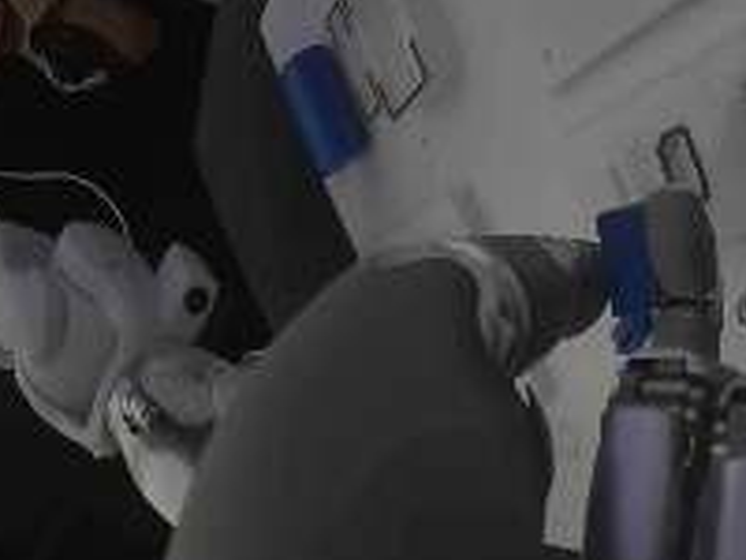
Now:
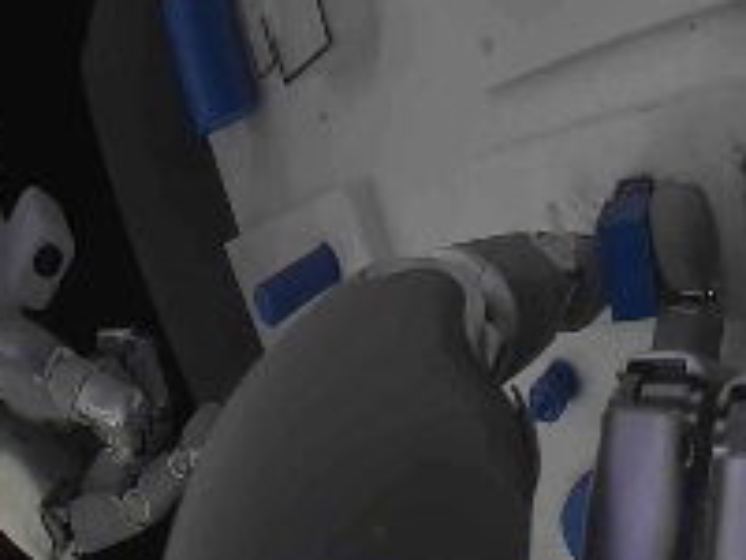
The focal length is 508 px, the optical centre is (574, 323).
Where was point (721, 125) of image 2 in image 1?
[731, 71]
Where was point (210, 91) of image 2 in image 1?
[327, 141]
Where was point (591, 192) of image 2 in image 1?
[641, 151]
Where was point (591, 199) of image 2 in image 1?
[642, 158]
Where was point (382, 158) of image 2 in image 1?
[477, 165]
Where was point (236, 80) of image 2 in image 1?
[348, 128]
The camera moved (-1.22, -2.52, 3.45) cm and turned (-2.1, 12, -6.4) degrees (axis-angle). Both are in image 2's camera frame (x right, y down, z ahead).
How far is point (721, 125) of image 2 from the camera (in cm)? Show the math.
Match in image 1: (731, 71)
Lens distortion: too large to triangulate
Depth by eye ≈ 11.8 cm
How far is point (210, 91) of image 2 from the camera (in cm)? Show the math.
Match in image 1: (327, 141)
Lens distortion: too large to triangulate
Depth by eye ≈ 19.0 cm
